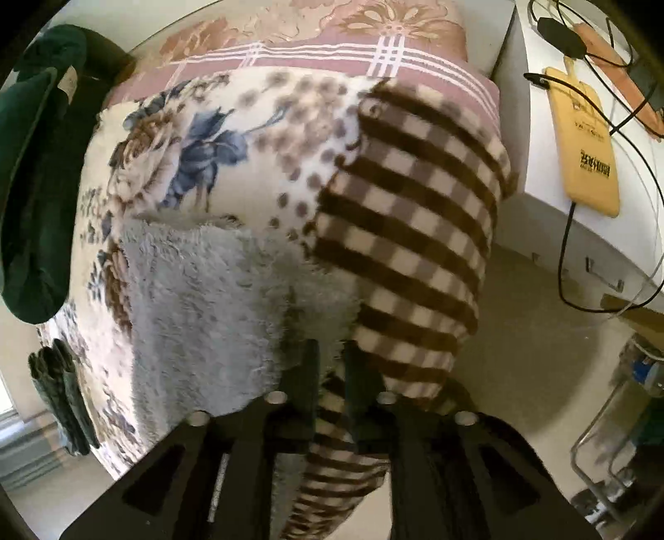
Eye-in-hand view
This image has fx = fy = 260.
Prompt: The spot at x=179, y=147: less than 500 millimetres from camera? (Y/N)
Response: Y.

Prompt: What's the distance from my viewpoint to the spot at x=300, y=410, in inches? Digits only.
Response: 2.9

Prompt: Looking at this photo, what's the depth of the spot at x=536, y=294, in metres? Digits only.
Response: 0.467

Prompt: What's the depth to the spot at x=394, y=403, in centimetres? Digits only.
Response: 7.3

